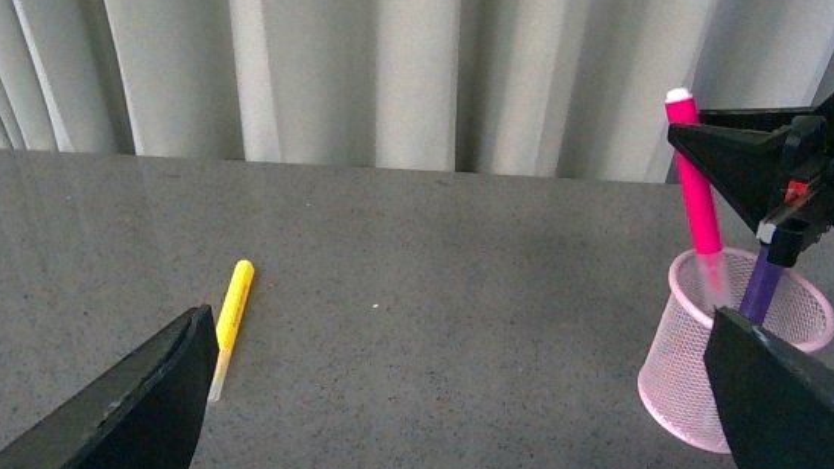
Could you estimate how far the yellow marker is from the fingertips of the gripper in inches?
14.5
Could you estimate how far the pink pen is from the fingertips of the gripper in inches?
10.2
